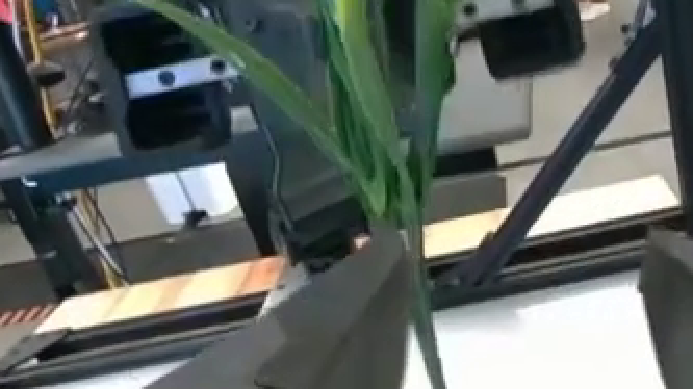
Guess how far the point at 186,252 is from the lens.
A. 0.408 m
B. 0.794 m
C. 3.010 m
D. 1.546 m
C
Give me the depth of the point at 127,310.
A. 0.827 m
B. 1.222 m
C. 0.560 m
A
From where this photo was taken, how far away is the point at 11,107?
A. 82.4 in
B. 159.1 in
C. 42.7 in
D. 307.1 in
C
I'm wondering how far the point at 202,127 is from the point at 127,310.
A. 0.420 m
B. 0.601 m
B
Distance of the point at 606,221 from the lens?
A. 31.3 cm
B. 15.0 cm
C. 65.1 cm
C
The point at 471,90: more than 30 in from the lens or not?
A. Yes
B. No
A
